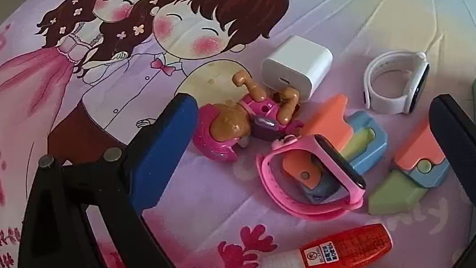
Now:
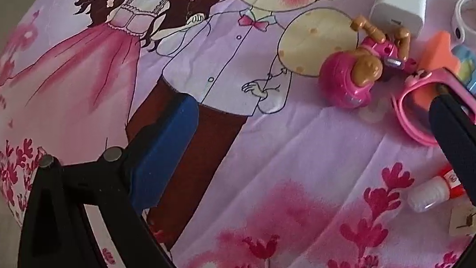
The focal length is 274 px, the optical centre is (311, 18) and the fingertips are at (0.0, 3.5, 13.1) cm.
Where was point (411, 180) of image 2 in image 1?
[274, 245]
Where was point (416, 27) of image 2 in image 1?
[305, 88]
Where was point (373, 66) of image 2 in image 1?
[230, 123]
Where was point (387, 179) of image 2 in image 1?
[245, 238]
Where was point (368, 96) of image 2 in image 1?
[231, 153]
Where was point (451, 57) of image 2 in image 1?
[341, 124]
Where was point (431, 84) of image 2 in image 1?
[298, 151]
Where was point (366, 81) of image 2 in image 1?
[226, 137]
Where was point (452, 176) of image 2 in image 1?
[313, 252]
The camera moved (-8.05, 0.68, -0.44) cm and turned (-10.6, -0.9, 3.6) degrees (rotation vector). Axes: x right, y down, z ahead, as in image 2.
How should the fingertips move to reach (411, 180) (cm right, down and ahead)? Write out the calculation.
In image 1: (274, 245)
Lens distortion: too large to triangulate
Estimated depth: about 15.2 cm
Right of the camera: about 6.7 cm
Down from the camera: about 10.9 cm
From the fingertips = (right, down, depth) - fingertips = (6.7, 10.9, 15.2) - (0.0, 3.5, 13.1) = (6.7, 7.4, 2.1) cm
Between the fingers? no
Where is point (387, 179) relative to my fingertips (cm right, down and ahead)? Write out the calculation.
In image 1: (245, 238)
Lens distortion: too large to triangulate
Estimated depth: about 15.3 cm
Right of the camera: about 5.0 cm
Down from the camera: about 10.6 cm
From the fingertips = (right, down, depth) - fingertips = (5.0, 10.6, 15.3) - (0.0, 3.5, 13.1) = (5.0, 7.1, 2.2) cm
Between the fingers? no
